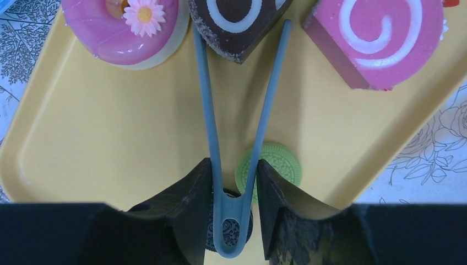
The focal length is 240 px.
> From the camera's view, to reach the yellow tray located at (110, 138), which way must the pink roll slice travel horizontally? Answer in JSON.
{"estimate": "left"}
> If I nudge the gripper to the left, will it move toward the pink doughnut? Answer in JSON.
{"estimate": true}
> Will the fingertips go beyond the yellow tray located at (110, 138) if the gripper is pushed forward 4 centimeters? Answer in JSON.
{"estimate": true}
